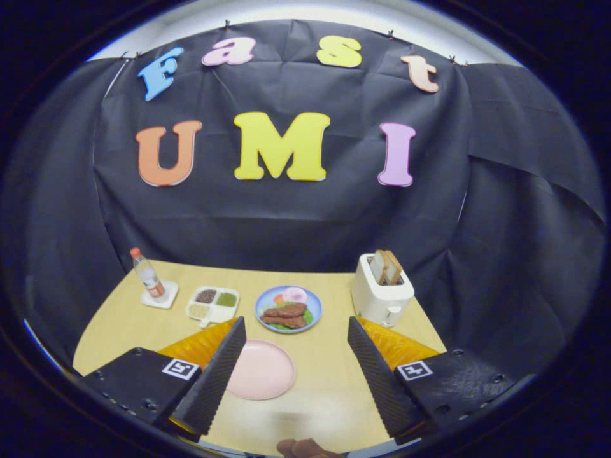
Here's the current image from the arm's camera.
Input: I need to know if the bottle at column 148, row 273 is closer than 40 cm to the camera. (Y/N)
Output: N
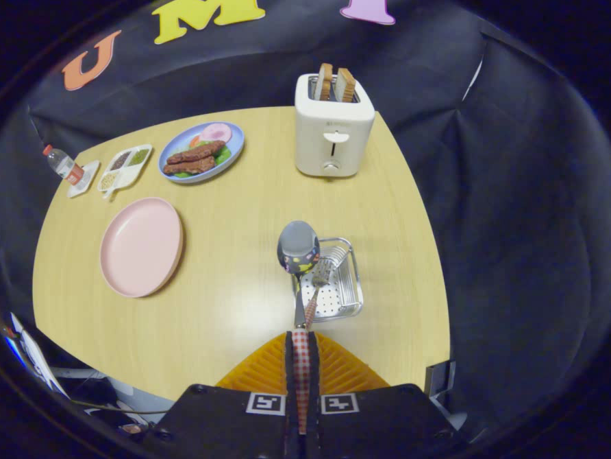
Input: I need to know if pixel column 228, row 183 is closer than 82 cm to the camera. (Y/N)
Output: Y
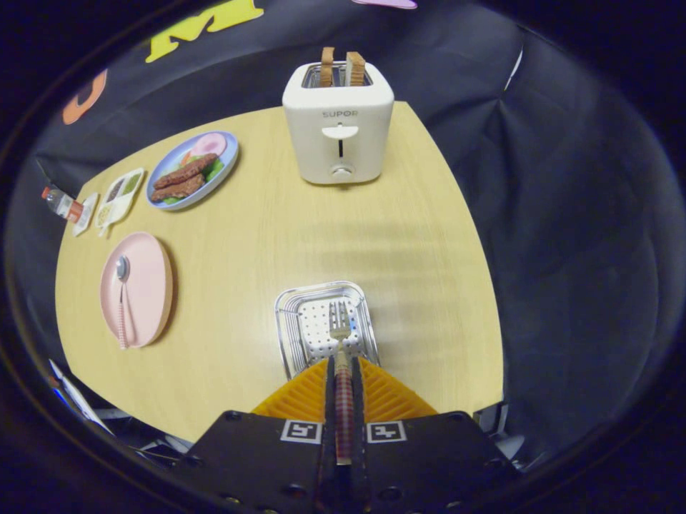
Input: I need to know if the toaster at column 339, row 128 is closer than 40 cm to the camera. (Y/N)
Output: Y
